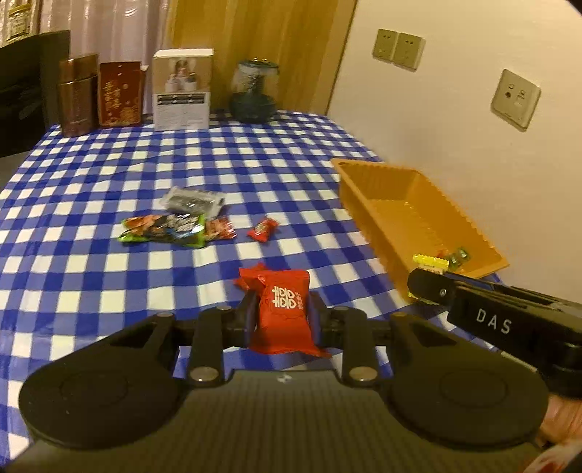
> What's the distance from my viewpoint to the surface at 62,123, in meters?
0.450
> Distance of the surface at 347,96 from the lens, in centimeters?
73.9
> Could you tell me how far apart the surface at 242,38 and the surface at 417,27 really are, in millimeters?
447
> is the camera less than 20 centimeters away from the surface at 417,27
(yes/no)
no
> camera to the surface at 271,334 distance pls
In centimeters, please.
12.6
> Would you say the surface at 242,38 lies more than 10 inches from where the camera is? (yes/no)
yes
